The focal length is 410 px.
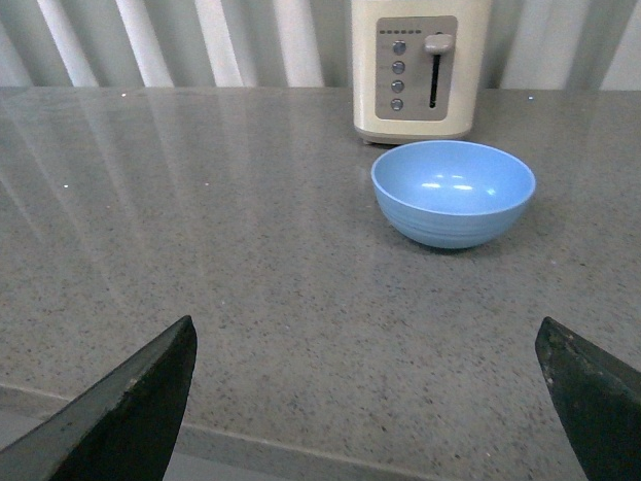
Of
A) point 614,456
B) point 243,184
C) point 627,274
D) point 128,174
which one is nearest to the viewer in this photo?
point 614,456

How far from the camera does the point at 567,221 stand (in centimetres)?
37.7

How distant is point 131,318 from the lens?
1.038 feet

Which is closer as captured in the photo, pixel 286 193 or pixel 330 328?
pixel 330 328

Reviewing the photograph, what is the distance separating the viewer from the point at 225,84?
87.0 centimetres

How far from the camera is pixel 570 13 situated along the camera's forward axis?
624mm

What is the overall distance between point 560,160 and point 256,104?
1.676 ft

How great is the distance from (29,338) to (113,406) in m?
0.31

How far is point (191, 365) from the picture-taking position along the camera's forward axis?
9.8 cm

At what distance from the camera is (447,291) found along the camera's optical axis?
0.31m

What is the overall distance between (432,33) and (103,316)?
16.33 inches

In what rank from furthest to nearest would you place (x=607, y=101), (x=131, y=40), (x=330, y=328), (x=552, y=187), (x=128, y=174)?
(x=131, y=40)
(x=607, y=101)
(x=128, y=174)
(x=552, y=187)
(x=330, y=328)

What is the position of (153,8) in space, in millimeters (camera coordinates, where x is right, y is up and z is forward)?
(-324, 450, 798)

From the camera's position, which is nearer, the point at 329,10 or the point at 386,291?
the point at 386,291

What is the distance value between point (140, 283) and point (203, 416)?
155mm

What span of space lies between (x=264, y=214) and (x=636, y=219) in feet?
1.16

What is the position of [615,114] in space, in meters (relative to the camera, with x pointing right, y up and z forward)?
(0.429, 0.182, 0.591)

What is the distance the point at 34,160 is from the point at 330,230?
50.8 cm

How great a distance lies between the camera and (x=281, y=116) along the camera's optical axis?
2.273 feet

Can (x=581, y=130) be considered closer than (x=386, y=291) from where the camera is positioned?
No

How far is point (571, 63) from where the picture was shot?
668mm

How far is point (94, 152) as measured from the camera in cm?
62.3

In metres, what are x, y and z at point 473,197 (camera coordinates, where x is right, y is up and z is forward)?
(0.148, 0.042, 0.395)
